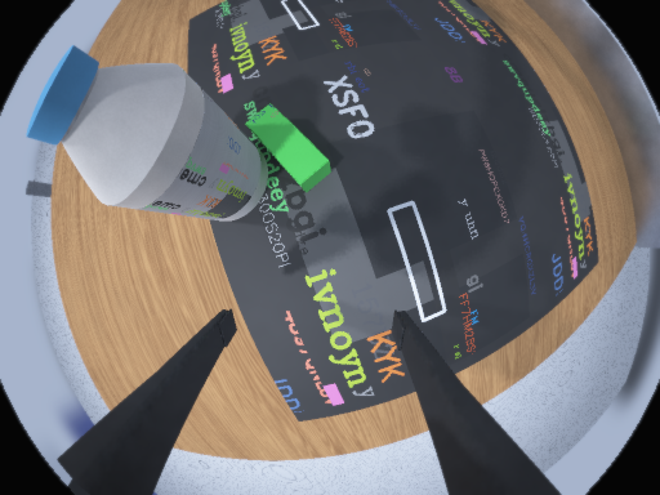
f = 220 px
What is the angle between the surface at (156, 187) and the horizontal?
90°.
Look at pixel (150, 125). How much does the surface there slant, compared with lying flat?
56°.
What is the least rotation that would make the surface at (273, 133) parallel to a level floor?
0°.
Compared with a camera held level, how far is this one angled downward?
87°.
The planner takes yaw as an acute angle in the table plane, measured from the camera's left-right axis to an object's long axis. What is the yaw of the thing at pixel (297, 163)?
49°.
